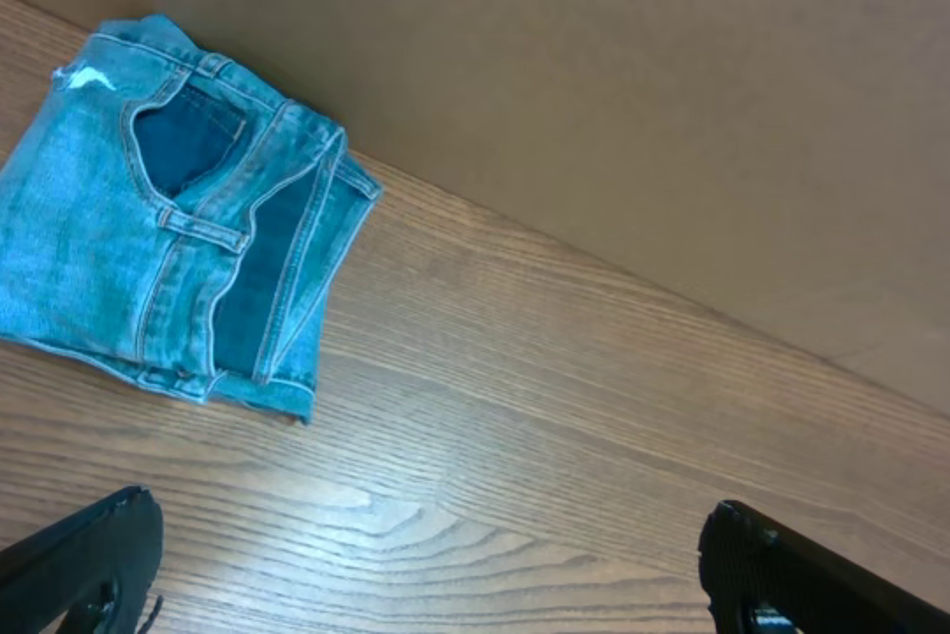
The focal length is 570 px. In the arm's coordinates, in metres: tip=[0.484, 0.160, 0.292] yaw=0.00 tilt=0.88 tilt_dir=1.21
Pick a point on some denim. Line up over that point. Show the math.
Denim: at (176, 205)
Going straight down, the gripper lands at: (245, 522)
Error right in the picture ≈ -0.065 m
Error up in the picture ≈ 0.169 m
Picture right, in the arm's axes = (cos(yaw), sin(yaw)) = (cos(0.00), sin(0.00)) = (1.000, 0.000)
Picture up, in the arm's axes = (-sin(yaw), cos(yaw)) = (0.000, 1.000)
Move = error right · picture right + error up · picture up = -0.065 · (1.000, 0.000) + 0.169 · (0.000, 1.000) = (-0.065, 0.169) m
New position = tip + move = (0.484, 0.160) + (-0.065, 0.169) = (0.419, 0.329) m
Distance to move = √((-0.065)² + 0.169²) = 0.181 m
Lined up before the move (within 0.02 m)? 0.181 ≥ 0.02, so no
